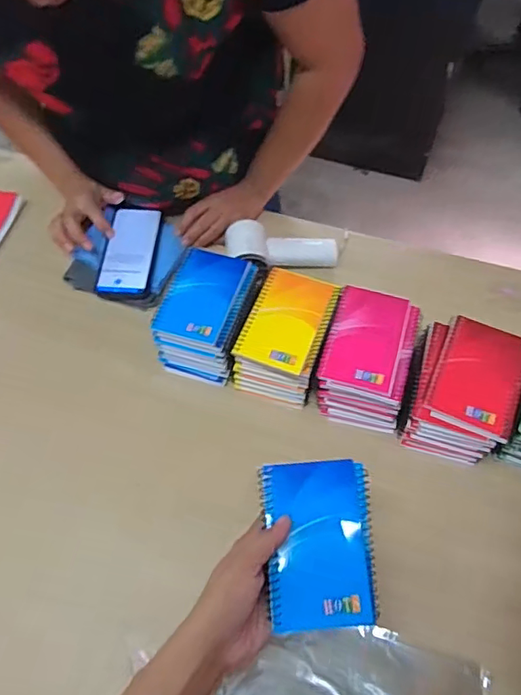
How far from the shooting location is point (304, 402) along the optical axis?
0.678 meters

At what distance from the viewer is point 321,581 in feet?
1.475

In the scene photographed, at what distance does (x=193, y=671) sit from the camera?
39.7 centimetres

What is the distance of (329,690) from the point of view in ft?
1.745

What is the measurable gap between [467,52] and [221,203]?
1.624m

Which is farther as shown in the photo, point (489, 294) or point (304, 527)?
point (489, 294)

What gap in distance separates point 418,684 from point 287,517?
0.247 meters

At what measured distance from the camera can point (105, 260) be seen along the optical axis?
79.0 cm

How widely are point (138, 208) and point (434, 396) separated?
1.725 ft

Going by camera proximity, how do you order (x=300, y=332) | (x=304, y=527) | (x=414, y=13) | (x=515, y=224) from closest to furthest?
(x=304, y=527) < (x=300, y=332) < (x=414, y=13) < (x=515, y=224)

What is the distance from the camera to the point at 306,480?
0.478 m

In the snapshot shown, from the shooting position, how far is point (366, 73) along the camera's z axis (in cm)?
213.0

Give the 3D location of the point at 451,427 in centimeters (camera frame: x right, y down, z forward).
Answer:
(21.7, 9.0, 59.2)

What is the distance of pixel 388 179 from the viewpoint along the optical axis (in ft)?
8.070

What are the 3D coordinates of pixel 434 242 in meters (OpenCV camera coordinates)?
(0.845, -0.513, 2.541)

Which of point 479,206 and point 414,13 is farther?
point 479,206

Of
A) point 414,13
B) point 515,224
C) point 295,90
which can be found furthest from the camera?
point 515,224

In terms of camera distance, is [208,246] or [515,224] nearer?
[208,246]

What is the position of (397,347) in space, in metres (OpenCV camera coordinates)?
(0.163, 0.000, 0.620)

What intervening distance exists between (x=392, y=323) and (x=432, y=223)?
208.1 cm

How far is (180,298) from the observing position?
68.2cm

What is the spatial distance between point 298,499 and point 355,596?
92 millimetres

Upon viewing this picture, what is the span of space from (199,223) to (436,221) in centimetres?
199.4
